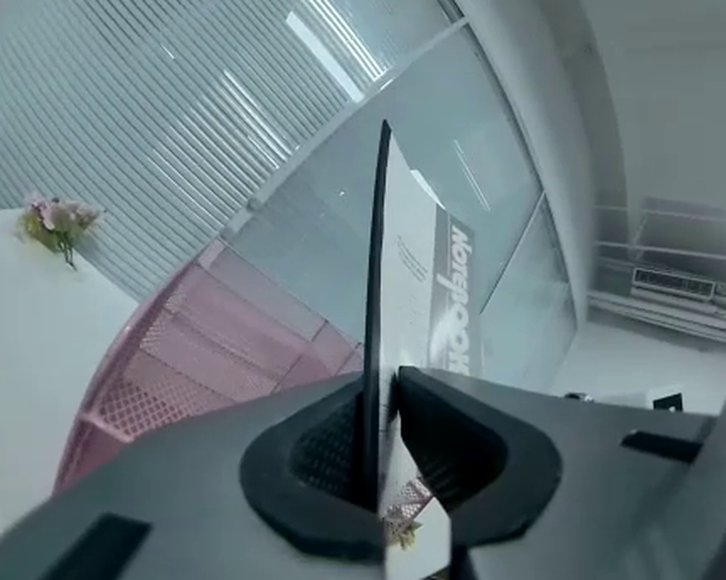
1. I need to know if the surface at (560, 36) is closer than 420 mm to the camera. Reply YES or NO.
NO
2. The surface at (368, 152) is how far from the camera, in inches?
26.9 in
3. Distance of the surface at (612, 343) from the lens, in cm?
171.9 cm
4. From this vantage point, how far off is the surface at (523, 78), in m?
0.858 m
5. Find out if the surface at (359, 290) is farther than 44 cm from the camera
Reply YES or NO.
YES
